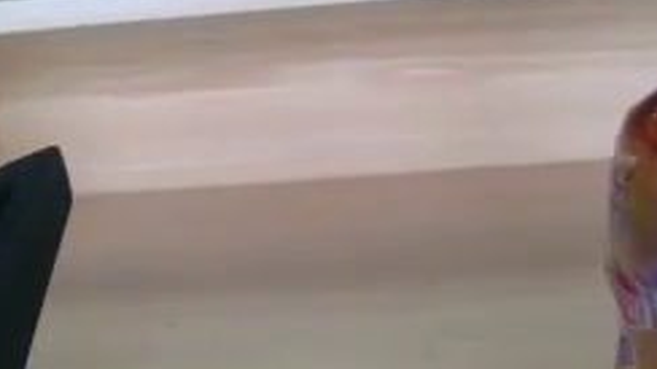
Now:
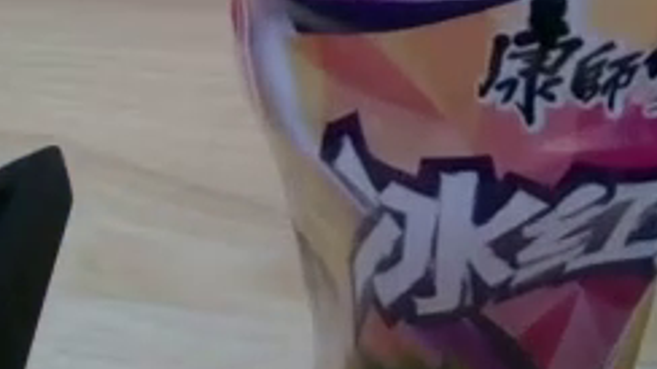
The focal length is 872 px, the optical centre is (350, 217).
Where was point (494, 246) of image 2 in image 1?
out of view
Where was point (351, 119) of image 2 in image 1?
out of view
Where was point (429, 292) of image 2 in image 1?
out of view
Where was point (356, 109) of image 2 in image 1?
out of view
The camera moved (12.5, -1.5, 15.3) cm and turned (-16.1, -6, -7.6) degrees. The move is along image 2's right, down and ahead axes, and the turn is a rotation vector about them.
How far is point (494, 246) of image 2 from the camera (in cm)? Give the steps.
Same point in image 1: out of view, so can't triangulate
Depth by eye: about 8.9 cm
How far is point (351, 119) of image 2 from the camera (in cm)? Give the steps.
Same point in image 1: out of view, so can't triangulate
Depth by eye: about 8.3 cm
